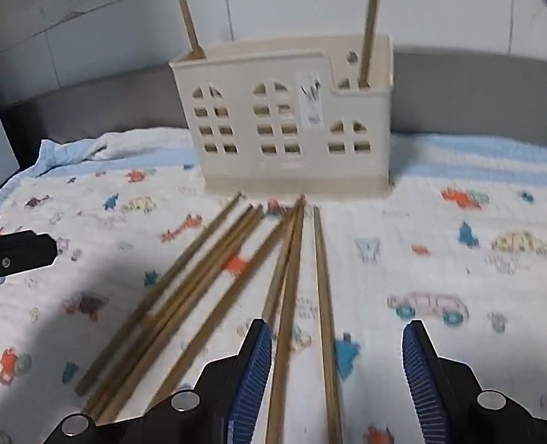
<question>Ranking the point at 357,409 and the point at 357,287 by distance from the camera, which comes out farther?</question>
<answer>The point at 357,287 is the farther one.</answer>
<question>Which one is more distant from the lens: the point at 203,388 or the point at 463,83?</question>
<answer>That's the point at 463,83.</answer>
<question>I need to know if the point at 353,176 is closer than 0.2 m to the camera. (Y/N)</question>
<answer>N</answer>
